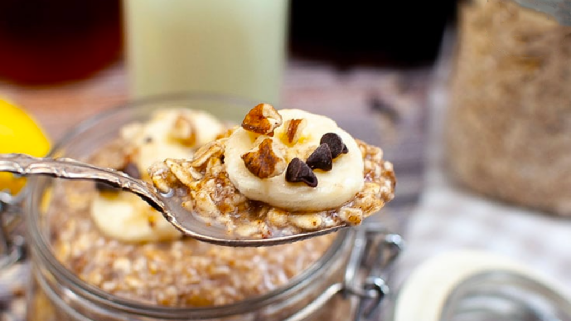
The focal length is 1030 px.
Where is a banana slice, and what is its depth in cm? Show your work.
Location: (301, 149)
Edges: (224, 160), (362, 170)
Span in the image = √((362 - 224)² + (170 - 160)²) = 138 px
True span ≈ 3.1 cm
Depth = focal length × true span / span in the image = 1030 × 3.1 / 138 = 23.1 cm
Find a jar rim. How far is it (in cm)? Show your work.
Location: (131, 303)
Edges: (28, 184), (300, 285)
Span in the image = √((300 - 28)² + (285 - 184)²) = 290 px
True span ≈ 7.1 cm
Depth = focal length × true span / span in the image = 1030 × 7.1 / 290 = 25.2 cm
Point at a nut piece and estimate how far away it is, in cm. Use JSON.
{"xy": [265, 160], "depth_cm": 22.2}
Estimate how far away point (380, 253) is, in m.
0.272
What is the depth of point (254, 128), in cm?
22.6
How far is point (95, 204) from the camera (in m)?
0.272
